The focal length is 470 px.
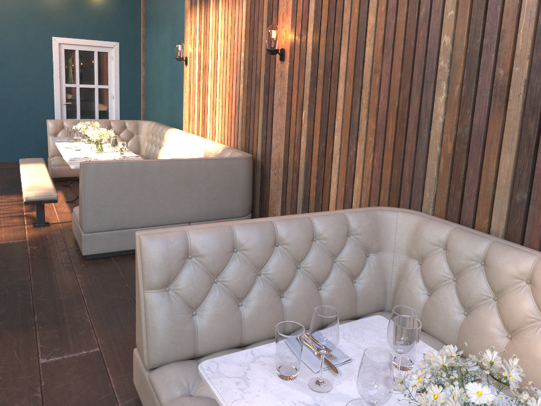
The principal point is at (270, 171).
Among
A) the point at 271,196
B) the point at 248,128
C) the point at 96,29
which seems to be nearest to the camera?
the point at 271,196

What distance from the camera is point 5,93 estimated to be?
803cm

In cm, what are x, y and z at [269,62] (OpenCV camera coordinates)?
(-1, -106, 456)

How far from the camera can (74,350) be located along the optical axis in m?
2.71

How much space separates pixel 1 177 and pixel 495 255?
23.1ft

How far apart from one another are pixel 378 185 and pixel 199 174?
180 centimetres

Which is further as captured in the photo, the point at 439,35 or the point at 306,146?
the point at 306,146

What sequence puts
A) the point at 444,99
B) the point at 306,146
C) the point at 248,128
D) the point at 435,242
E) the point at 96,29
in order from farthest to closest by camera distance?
1. the point at 96,29
2. the point at 248,128
3. the point at 306,146
4. the point at 444,99
5. the point at 435,242

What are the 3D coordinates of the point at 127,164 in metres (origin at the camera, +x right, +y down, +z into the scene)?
(-1.24, -0.06, 4.04)

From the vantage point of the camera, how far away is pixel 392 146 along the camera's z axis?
3.13 metres

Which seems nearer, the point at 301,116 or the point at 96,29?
the point at 301,116

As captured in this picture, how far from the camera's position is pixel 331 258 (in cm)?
260

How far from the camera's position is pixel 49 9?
812 cm

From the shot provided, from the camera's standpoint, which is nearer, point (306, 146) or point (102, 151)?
point (306, 146)

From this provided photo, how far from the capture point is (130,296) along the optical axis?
11.2 ft

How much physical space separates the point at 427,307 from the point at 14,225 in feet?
13.8

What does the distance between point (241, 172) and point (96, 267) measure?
5.14 feet

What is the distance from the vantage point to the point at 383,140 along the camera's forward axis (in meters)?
3.21

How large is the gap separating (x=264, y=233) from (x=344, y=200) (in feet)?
4.50

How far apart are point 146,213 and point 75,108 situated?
5.35 metres

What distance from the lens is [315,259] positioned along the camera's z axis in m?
2.52

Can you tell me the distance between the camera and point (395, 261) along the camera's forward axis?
2.76 m

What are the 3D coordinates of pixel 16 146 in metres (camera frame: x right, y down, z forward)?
(-4.49, -0.45, 8.26)
